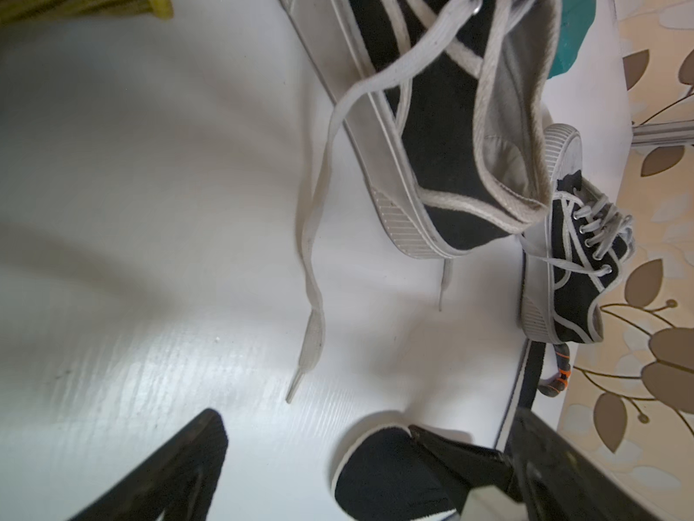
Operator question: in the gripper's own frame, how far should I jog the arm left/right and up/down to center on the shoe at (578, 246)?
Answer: right: 21.7 centimeters, down: 3.5 centimeters
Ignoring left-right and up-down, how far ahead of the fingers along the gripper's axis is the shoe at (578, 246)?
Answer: 20.9 centimeters
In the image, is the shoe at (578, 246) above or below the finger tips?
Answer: above
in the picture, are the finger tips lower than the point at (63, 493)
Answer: no
